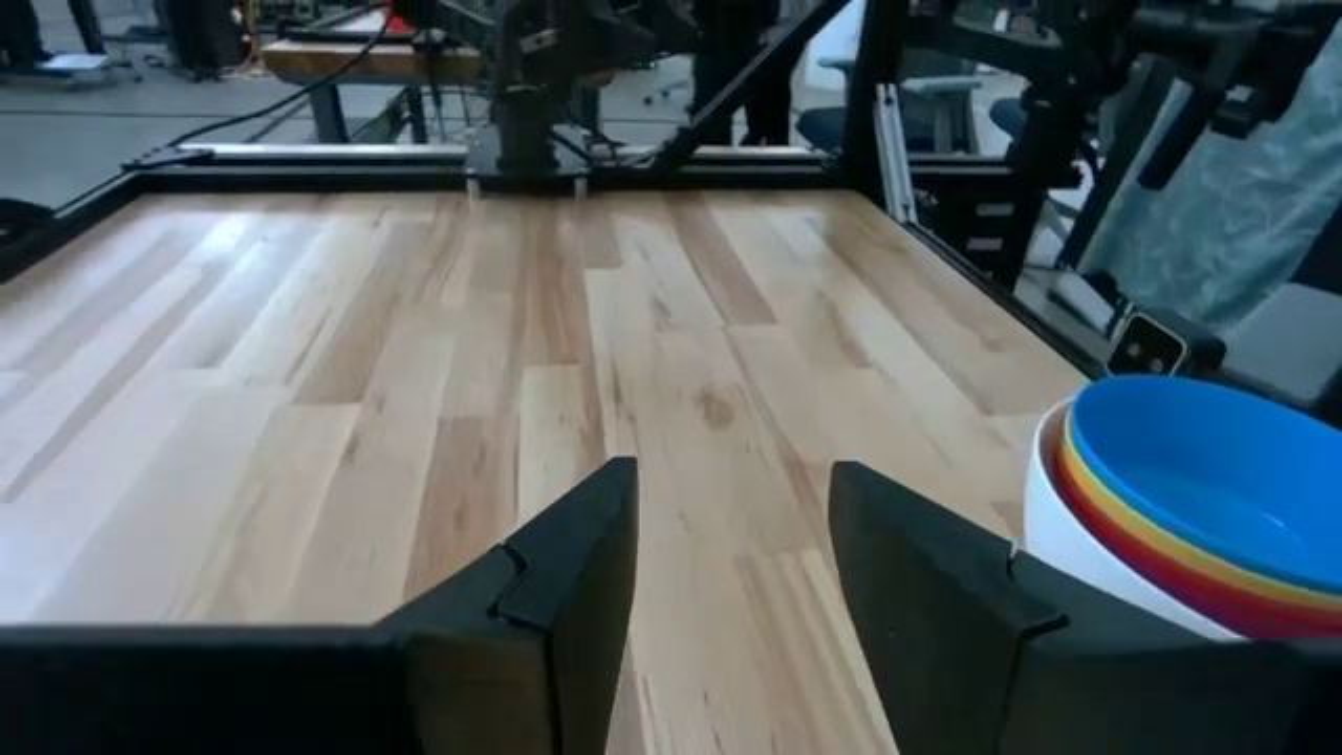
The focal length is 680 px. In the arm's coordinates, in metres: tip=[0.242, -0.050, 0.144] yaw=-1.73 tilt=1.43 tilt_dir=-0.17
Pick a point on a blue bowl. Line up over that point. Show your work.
Blue bowl: at (1219, 462)
Where the gripper would land: below the picture
Gap right in the picture ≈ 0.237 m
Gap up in the picture ≈ 0.162 m
Picture right, in the arm's axes = (cos(yaw), sin(yaw)) = (cos(-1.73), sin(-1.73)) = (-0.159, -0.987)
Picture up, in the arm's axes = (-sin(yaw), cos(yaw)) = (0.987, -0.159)
Move = gap right * picture right + gap up * picture up = 0.237 * (-0.159, -0.987) + 0.162 * (0.987, -0.159) = (0.122, -0.260) m
Goal = tip + move = (0.242, -0.050) + (0.122, -0.260) = (0.364, -0.310) m
Distance to move = sqrt(0.122^2 + (-0.260)^2) = 0.287 m
Already lined up (within 0.02 m)? 0.287 >= 0.02, so no
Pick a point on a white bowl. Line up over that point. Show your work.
White bowl: at (1064, 546)
Where the gripper would land: below the picture
Gap right in the picture ≈ 0.138 m
Gap up in the picture ≈ 0.104 m
Picture right, in the arm's axes = (cos(yaw), sin(yaw)) = (cos(-1.73), sin(-1.73)) = (-0.159, -0.987)
Picture up, in the arm's axes = (-sin(yaw), cos(yaw)) = (0.987, -0.159)
Move = gap right * picture right + gap up * picture up = 0.138 * (-0.159, -0.987) + 0.104 * (0.987, -0.159) = (0.081, -0.153) m
Goal = tip + move = (0.242, -0.050) + (0.081, -0.153) = (0.323, -0.203) m
Distance to move = sqrt(0.081^2 + (-0.153)^2) = 0.173 m
Already lined up (within 0.02 m)? 0.173 >= 0.02, so no
